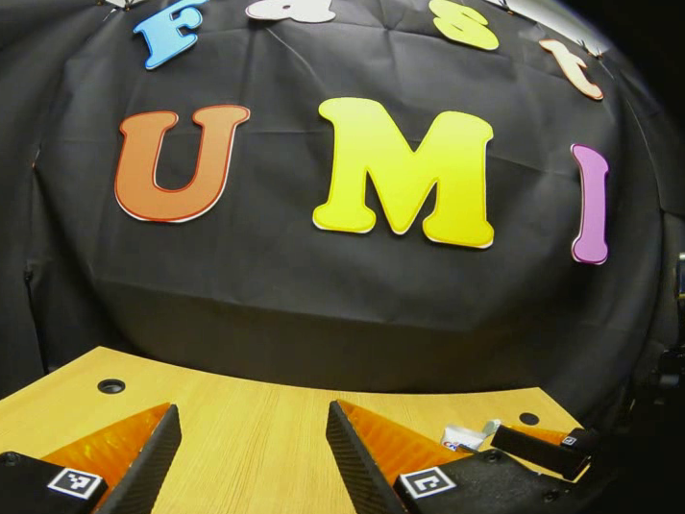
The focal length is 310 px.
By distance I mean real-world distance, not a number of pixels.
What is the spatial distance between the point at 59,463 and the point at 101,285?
1.859 ft

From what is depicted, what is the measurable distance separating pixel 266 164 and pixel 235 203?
0.097 meters

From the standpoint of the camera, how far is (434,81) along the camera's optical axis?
0.540m

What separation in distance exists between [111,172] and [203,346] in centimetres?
44.6

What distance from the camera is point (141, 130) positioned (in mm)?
480

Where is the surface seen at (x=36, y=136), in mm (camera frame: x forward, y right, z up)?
(348, -598, 321)

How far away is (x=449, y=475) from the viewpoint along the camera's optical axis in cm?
6.7

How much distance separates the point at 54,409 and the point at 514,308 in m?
0.832

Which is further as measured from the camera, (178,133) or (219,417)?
(178,133)

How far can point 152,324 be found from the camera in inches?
19.06

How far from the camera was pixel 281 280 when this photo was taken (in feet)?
1.694

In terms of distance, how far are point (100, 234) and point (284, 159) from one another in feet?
1.309

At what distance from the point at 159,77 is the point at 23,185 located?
40.3cm

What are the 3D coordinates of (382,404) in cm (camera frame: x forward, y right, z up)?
(48.5, 8.6, -28.9)

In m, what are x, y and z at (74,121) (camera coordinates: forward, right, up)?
(0.410, -0.536, 0.363)

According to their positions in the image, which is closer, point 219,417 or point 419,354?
point 219,417

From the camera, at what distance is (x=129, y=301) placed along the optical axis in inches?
18.74

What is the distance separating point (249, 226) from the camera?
51.1cm

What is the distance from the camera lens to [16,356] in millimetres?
319

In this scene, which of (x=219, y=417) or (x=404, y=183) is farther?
(x=404, y=183)

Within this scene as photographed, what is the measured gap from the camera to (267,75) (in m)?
0.519
